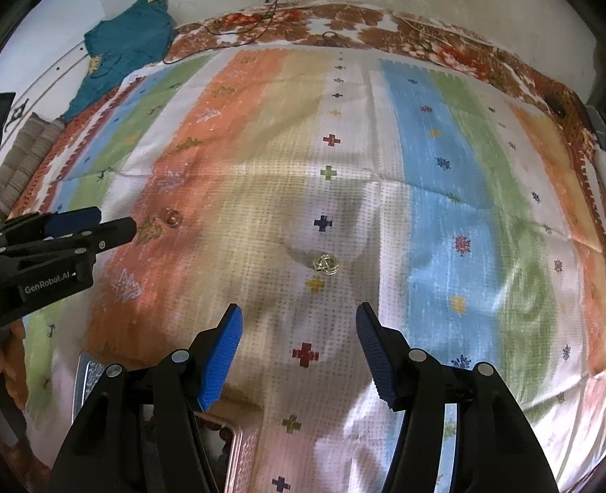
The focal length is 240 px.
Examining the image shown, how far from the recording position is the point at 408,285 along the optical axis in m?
0.192

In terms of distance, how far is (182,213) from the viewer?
23.9 centimetres

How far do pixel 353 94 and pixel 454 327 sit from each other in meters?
0.340

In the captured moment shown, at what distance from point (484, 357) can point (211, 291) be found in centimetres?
26.0

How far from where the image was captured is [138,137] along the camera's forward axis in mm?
306

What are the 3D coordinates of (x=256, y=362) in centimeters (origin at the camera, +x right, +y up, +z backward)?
(-3.7, -9.1, -17.4)

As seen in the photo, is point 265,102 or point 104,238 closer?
point 104,238

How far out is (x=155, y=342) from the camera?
18.0 cm

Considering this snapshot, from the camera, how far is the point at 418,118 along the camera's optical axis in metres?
0.290

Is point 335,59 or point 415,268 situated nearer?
point 415,268

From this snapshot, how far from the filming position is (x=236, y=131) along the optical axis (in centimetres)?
28.7

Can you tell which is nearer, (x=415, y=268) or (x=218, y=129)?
(x=415, y=268)

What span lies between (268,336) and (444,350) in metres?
0.150

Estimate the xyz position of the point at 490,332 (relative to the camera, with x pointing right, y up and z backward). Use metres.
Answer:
(0.179, -0.081, -0.169)

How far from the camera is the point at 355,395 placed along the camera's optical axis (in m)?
0.149

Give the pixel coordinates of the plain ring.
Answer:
(172,219)

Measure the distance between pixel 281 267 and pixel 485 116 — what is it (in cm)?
46.4

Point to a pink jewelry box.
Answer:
(241, 458)

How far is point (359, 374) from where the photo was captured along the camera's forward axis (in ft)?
0.522

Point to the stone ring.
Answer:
(326, 264)
